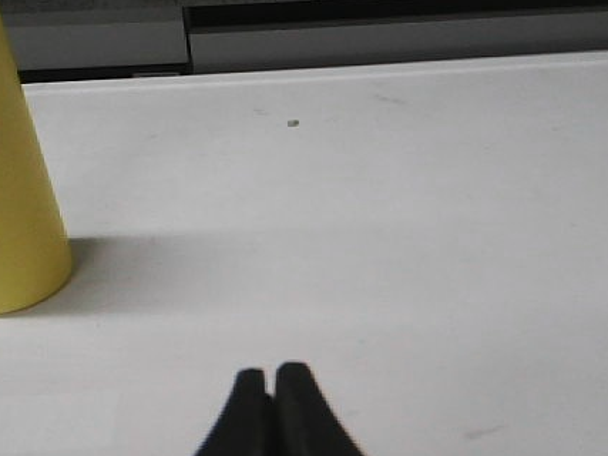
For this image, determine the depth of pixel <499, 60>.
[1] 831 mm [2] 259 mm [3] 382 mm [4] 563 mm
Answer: 4
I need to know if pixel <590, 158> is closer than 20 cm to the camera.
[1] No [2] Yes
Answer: 1
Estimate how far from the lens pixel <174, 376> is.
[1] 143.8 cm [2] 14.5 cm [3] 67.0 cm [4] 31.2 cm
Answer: 4
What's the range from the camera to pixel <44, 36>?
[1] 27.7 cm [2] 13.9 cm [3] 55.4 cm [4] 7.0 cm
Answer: 3
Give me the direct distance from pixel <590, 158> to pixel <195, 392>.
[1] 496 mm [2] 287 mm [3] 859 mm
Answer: 2
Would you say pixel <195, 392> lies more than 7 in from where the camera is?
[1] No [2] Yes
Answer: 2
